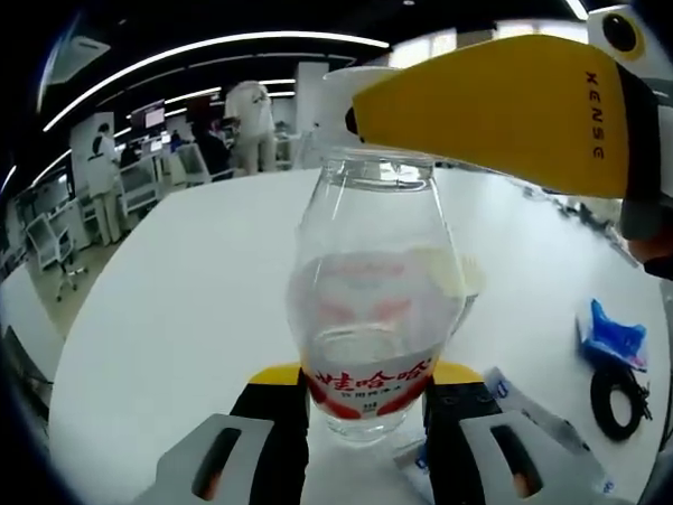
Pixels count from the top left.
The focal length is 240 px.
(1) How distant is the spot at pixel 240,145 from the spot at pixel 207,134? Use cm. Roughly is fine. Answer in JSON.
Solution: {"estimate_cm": 47}
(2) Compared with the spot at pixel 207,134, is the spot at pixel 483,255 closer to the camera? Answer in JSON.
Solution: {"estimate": true}
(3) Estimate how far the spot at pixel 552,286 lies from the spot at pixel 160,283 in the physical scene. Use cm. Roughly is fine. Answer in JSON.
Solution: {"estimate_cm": 61}
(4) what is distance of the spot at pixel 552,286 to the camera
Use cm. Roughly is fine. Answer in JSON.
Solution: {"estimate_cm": 27}
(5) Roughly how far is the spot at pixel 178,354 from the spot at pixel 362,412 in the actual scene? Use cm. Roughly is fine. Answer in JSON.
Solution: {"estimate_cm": 20}
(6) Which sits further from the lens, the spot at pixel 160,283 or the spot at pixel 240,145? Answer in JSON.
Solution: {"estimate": "spot at pixel 240,145"}
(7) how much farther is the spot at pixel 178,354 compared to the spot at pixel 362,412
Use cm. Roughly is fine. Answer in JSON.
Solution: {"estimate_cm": 10}
